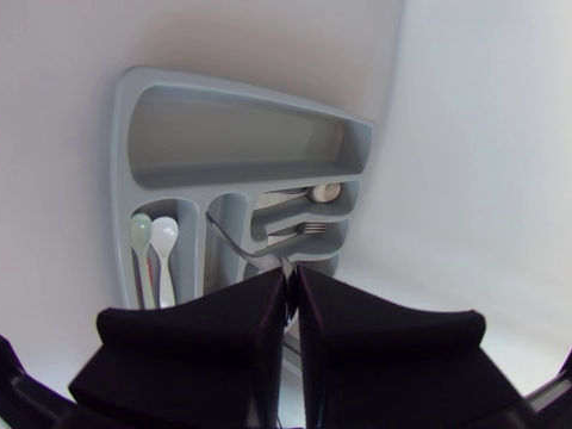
Is it more than 500 mm from the camera to the surface at x=185, y=205? Answer yes or no.
no
Which is at a greater distance from the camera, the surface at x=169, y=350 or the surface at x=396, y=95?
surface at x=396, y=95
The surface at x=154, y=109 — depth? (Unit: mm) Digits only.
180
What's the range from the camera to the surface at x=271, y=217? (Unit: mm) Digits only.
328
Please report the distance between the lens and the surface at x=314, y=163. (Unit: mm) Digits only.
365
How much distance separates the camera from the surface at x=88, y=182? (Unit: mm) Digits only.
161
